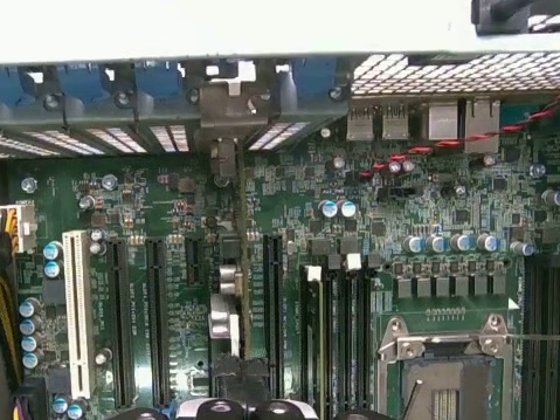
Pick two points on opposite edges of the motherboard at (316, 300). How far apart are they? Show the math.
Physical span ≈ 27.2 cm
Edge pixels: (22, 317), (524, 289)
Span in the image = √((524 − 22)² + (317 − 289)²) = 503 px
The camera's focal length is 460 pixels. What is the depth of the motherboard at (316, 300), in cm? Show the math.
Depth = focal length × physical span / span in the image = 460 × 27.2 / 503 = 24.9 cm
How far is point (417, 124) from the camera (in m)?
0.23
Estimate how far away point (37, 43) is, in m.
0.09
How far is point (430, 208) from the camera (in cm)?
24.7
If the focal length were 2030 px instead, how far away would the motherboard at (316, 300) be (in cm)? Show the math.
Depth = focal length × physical span / span in the image = 2030 × 27.2 / 503 = 109.8 cm
